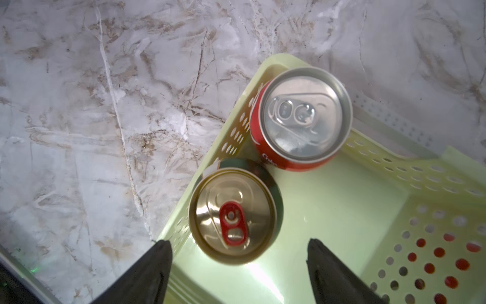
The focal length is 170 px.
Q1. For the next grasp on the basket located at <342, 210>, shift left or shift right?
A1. Right for the basket located at <342, 210>.

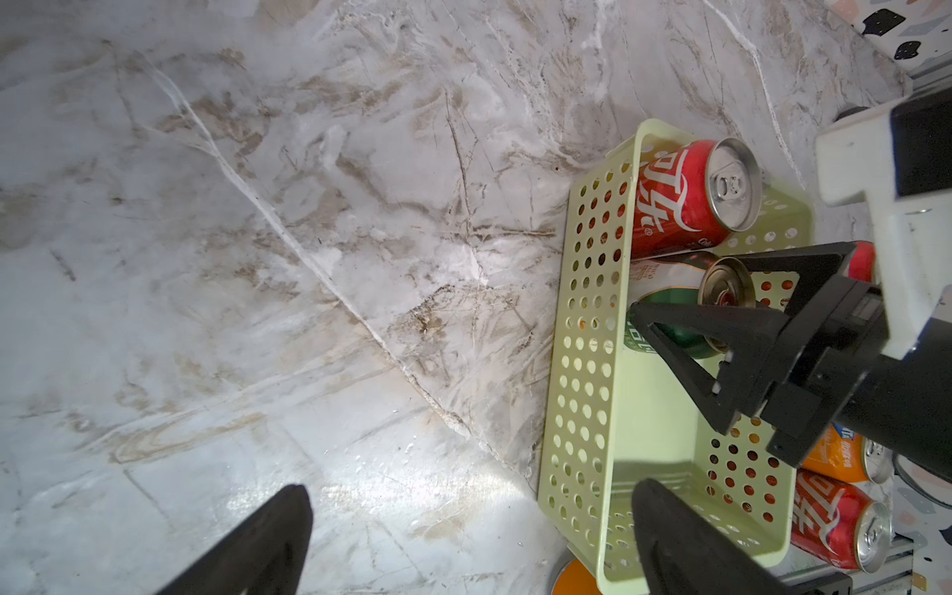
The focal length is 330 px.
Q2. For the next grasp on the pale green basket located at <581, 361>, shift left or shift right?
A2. Right for the pale green basket located at <581, 361>.

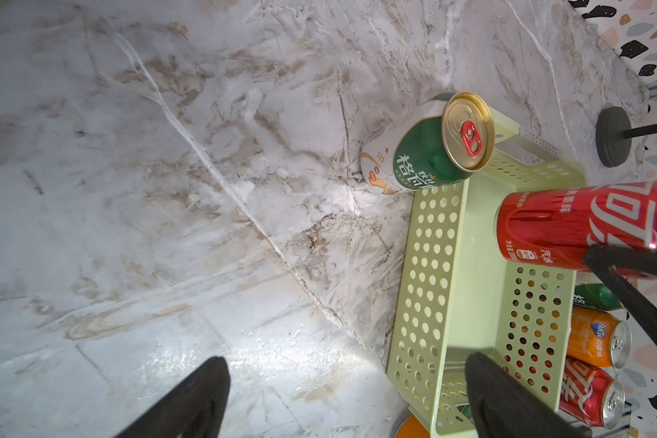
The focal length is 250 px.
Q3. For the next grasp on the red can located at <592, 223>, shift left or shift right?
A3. Right for the red can located at <592, 223>.

